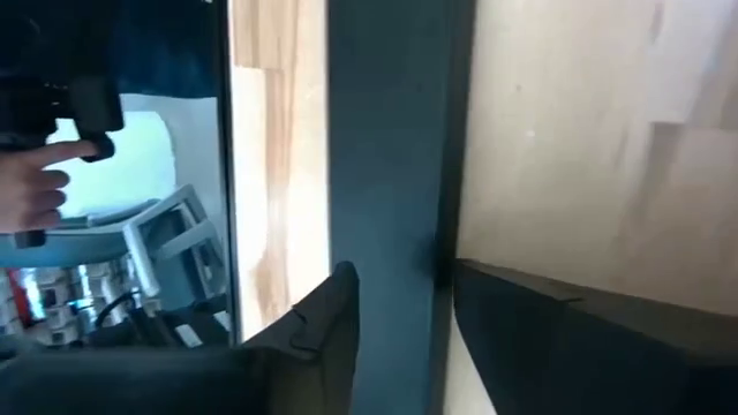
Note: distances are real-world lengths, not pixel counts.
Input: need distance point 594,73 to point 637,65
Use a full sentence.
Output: The straight-line distance between point 594,73 and point 637,65 is 0.6 cm.
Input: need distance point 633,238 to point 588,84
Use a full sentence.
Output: The straight-line distance between point 633,238 and point 588,84 is 2.9 cm.
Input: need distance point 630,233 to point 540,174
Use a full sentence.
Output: The straight-line distance between point 630,233 and point 540,174 is 1.9 cm.
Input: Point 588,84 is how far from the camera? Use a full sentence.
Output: Measured from the camera, point 588,84 is 6.7 cm away.
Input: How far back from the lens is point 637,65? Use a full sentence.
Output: The distance between the lens and point 637,65 is 6.2 cm.
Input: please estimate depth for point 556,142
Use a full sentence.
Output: The z-distance from the camera to point 556,142 is 7.3 cm.
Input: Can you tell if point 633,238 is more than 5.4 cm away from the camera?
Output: Yes.
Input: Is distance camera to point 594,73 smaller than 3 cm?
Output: No.
